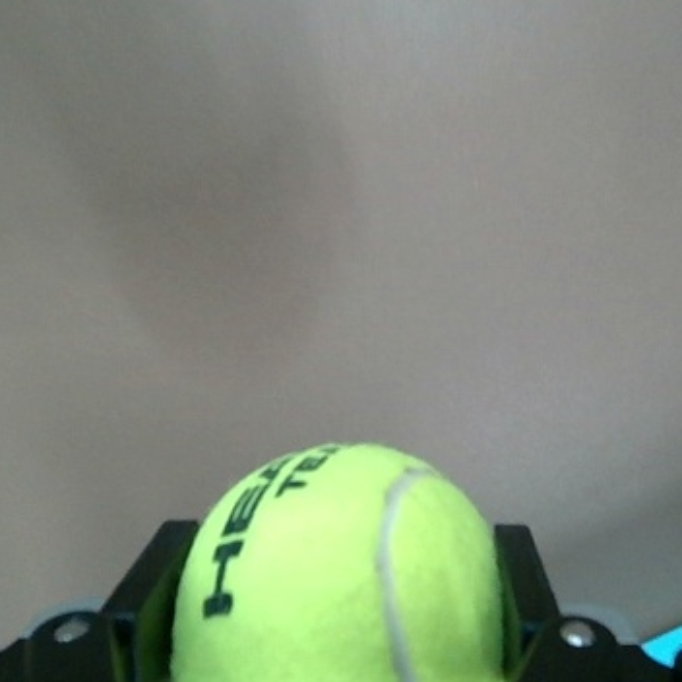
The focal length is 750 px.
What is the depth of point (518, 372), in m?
0.262
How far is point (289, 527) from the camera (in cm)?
12.5
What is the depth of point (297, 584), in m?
0.118
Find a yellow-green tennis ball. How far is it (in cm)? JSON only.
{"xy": [341, 599], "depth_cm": 11.6}
